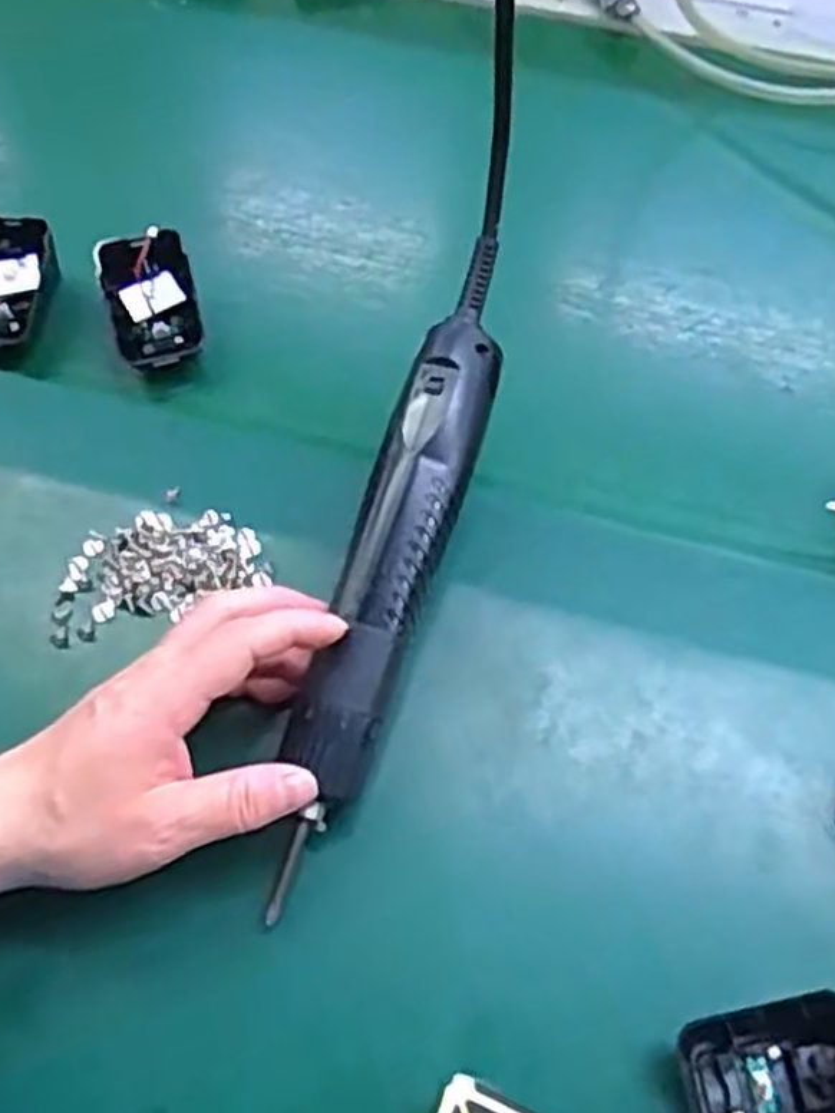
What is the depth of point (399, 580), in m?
0.374
